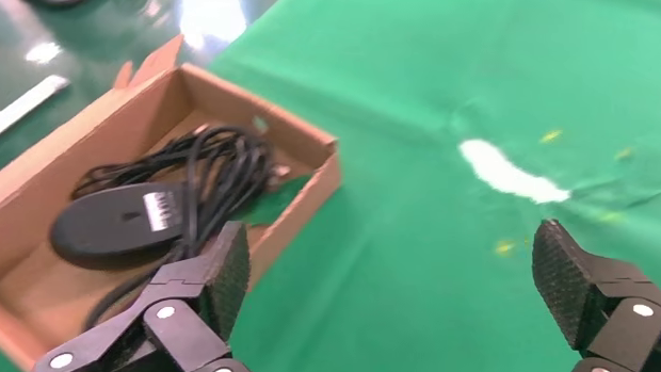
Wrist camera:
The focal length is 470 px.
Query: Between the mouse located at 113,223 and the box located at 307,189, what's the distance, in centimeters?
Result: The 3D distance between the mouse located at 113,223 and the box located at 307,189 comes to 14.3 cm.
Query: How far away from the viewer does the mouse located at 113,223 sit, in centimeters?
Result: The distance between the lens and the mouse located at 113,223 is 33.6 cm.
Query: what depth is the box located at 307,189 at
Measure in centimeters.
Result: The distance between the lens and the box located at 307,189 is 34.2 cm.
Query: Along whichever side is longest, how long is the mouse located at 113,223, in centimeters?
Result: End to end, the mouse located at 113,223 spans about 9.1 cm.
